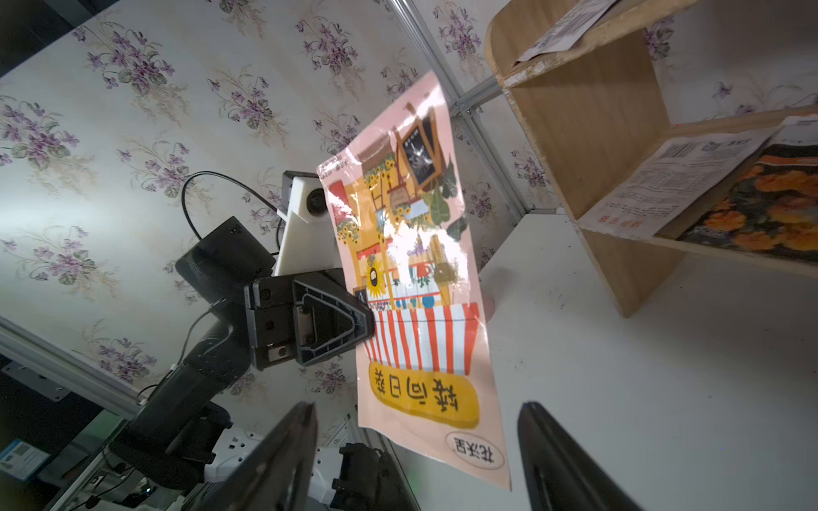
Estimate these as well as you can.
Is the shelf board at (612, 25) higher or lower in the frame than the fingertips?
Higher.
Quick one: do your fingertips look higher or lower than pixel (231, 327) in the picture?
Lower.
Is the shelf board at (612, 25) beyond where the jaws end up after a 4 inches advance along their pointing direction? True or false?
True.
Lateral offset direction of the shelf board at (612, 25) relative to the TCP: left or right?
right
